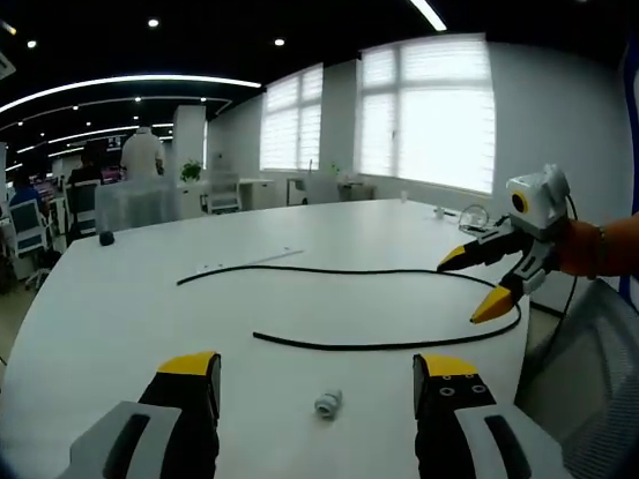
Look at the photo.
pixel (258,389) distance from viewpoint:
22.6cm
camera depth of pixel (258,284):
47.0cm
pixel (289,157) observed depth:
444.4cm
